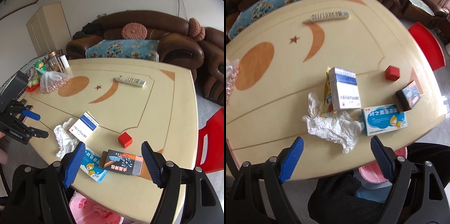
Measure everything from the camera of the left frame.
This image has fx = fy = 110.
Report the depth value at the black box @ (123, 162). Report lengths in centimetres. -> 23.4 cm.
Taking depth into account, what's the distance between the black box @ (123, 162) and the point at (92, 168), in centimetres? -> 8.5 cm.
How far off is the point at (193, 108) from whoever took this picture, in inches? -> 13.3 in.
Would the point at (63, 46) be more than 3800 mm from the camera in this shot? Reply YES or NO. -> NO.
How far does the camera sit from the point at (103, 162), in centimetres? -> 25.1 cm.
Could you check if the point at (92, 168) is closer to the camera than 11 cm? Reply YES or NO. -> NO.
